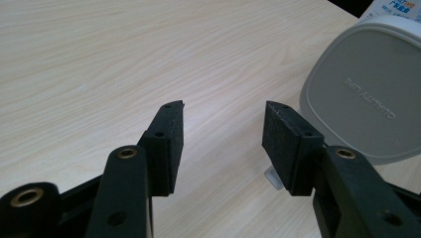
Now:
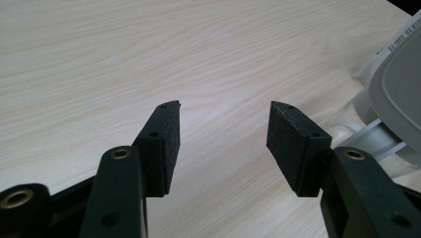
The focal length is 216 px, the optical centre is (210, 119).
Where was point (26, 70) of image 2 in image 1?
out of view
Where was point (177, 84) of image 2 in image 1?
[145, 106]
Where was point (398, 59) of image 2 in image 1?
moved
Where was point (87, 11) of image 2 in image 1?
[56, 41]
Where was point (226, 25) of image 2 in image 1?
[191, 44]
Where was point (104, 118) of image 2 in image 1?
[76, 145]
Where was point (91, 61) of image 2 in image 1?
[62, 91]
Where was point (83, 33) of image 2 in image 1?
[53, 63]
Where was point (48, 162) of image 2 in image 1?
hidden
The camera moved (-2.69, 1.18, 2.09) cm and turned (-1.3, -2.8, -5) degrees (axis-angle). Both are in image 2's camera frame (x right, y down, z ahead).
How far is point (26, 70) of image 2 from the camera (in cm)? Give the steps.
In image 1: out of view, so can't triangulate
Depth ≈ 22.9 cm
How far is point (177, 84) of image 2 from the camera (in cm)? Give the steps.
In image 1: (145, 106)
Lens distortion: small
With the camera's turn undone = (145, 106) rotated by (1.3, 2.8, 5) degrees = (158, 96)
Disparity in x = 158 − 177 = -19 px
Pixels from centre = 158 − 210 = -52 px
Depth = (focal length × move right − pixels from centre × move ahead) / disparity = (216 × (-2.69) − (-52) × 2.09) / (-19) = (-581.04 − (-108.68)) / (-19) = -472.36 / (-19) = 24.9 cm
